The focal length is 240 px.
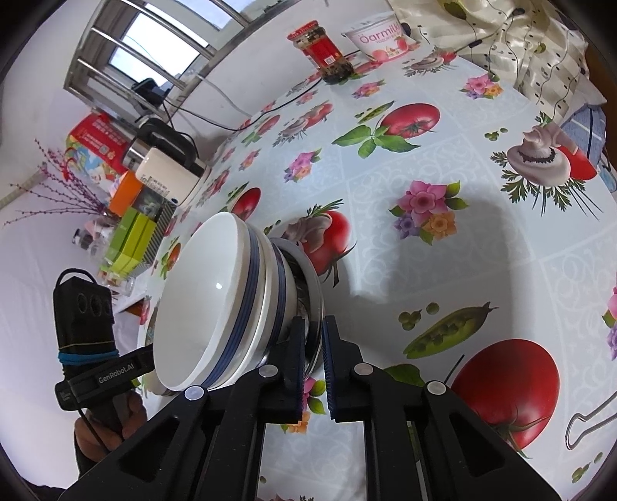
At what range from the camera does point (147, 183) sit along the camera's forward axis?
49.2cm

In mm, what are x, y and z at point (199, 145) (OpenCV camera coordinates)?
(-378, -408, 694)

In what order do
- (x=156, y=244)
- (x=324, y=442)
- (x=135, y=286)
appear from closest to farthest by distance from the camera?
(x=324, y=442) < (x=156, y=244) < (x=135, y=286)

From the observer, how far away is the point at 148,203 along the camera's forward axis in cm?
69.4

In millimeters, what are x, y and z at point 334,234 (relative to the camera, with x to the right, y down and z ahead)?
(22, -23, 198)

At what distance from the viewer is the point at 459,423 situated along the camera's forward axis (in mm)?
48

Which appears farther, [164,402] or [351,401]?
[164,402]

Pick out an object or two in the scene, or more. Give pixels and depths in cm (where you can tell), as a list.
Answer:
- black handle [182, 146]: 45.3 cm
- wire utensil [568, 430]

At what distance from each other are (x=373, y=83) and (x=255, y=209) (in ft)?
0.877

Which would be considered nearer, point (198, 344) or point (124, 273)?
point (198, 344)

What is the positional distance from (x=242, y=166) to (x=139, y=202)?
1.760ft

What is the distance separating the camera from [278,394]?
6.9cm

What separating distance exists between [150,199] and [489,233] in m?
0.913

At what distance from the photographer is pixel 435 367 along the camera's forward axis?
0.109 meters

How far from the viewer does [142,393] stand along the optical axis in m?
0.337

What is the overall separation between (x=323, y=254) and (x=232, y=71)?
0.634 m

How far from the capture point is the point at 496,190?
4.75 inches

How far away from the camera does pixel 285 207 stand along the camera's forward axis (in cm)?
26.0
